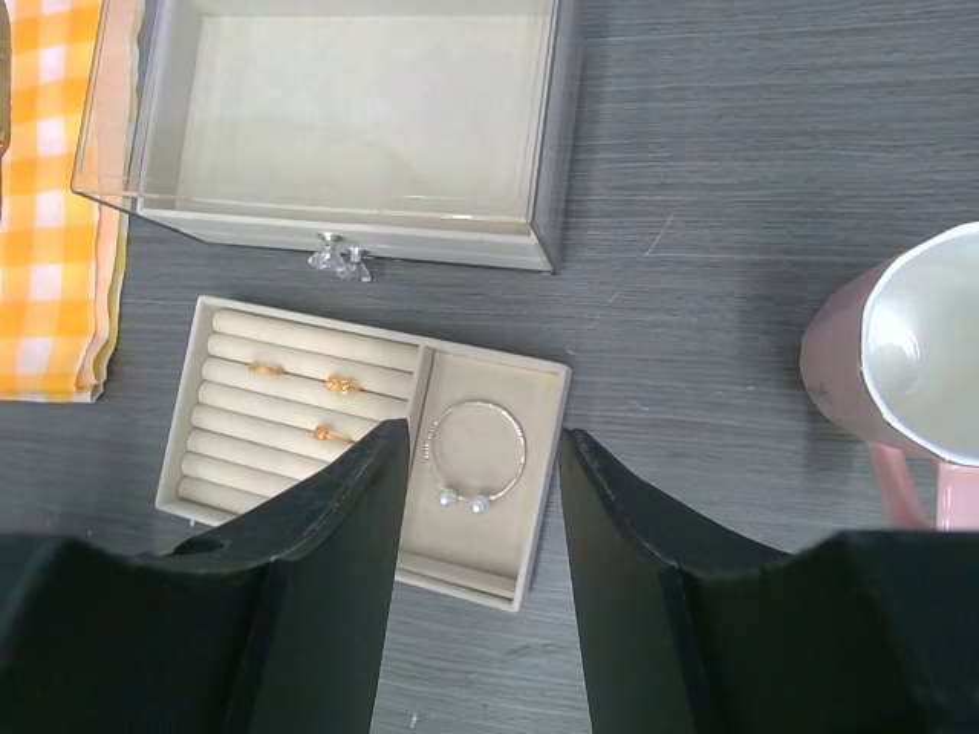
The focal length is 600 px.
[request] how far left-right is the pink mug at pixel (889, 363) relative to the hand
[mm]
[reply] right 202
[request] Determine if the end effector, advanced 60 millimeters along its pointing direction, would still be short of the pink mug at pixel (889, 363). Return a boolean.
[reply] True
